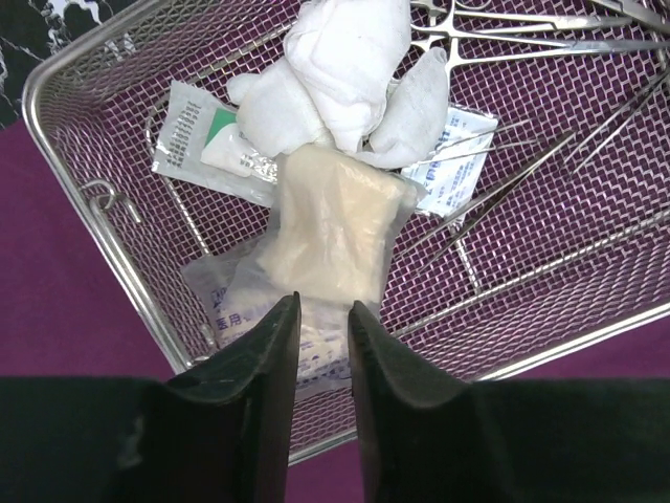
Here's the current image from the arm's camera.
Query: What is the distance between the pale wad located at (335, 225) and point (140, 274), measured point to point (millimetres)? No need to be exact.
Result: About 112 millimetres, straight-line.
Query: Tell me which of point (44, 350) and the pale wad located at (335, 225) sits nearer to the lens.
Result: Looks like the pale wad located at (335, 225).
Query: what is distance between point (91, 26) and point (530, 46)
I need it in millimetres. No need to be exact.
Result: Roughly 272 millimetres in a straight line.
